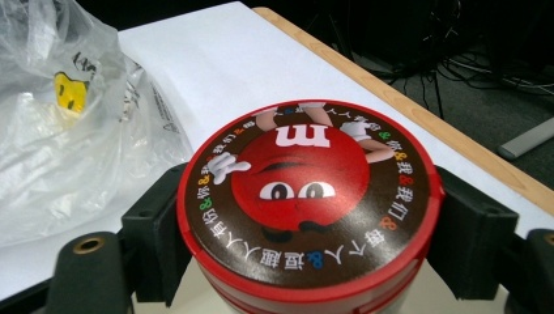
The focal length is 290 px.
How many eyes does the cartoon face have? Two.
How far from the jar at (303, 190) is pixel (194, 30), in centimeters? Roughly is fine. 50 centimetres.
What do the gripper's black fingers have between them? A round container with a red-rimmed lid.
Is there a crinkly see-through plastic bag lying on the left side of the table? Yes, there is.
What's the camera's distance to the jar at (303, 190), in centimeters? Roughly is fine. 6 centimetres.
